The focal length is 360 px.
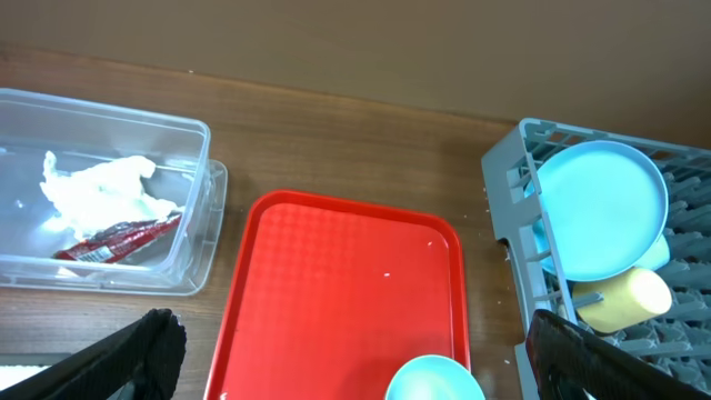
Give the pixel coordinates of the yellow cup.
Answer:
(623, 299)

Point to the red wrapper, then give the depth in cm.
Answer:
(117, 236), 38.2 cm

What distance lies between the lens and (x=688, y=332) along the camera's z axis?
0.532 metres

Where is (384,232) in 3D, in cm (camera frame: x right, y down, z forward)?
(4.1, 4.6, 51.6)

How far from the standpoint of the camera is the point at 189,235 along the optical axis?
39.2 centimetres

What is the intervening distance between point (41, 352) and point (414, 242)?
0.447 meters

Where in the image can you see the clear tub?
(197, 167)

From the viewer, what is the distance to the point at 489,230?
1.838 feet

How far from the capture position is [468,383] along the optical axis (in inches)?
15.90

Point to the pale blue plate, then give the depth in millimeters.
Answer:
(600, 211), 454 millimeters

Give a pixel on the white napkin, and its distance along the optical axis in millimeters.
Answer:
(106, 190), 406 millimeters

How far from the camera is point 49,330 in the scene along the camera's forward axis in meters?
0.379

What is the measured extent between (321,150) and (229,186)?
0.490ft

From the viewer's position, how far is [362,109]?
62.4cm

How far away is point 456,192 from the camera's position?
58.2 cm

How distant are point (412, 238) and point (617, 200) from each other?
0.852 feet

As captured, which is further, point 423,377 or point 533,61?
point 533,61

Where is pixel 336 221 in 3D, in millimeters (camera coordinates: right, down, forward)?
(-29, 29, 507)

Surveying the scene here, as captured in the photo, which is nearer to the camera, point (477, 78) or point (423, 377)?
point (423, 377)

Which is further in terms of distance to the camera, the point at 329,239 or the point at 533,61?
the point at 533,61

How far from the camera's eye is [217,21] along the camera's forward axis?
20.06 inches

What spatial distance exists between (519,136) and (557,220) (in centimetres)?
13.4
